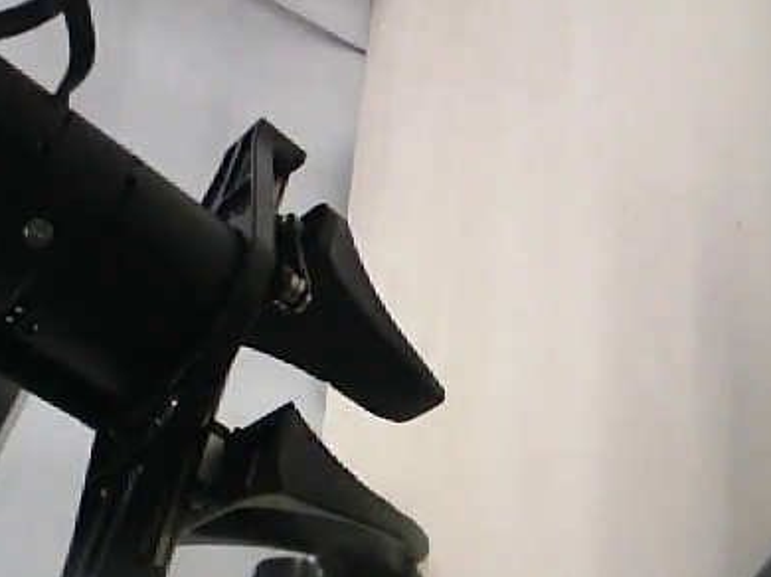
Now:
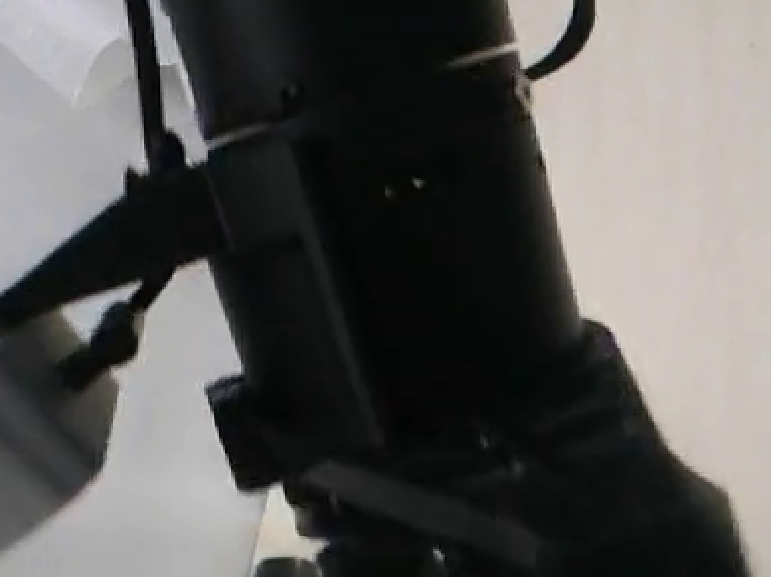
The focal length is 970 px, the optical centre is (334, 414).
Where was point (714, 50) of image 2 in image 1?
out of view
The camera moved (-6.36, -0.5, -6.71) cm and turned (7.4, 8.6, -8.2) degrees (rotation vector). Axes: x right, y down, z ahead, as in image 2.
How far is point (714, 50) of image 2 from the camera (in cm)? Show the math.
Same point in image 1: out of view, so can't triangulate
Depth ≈ 59.8 cm
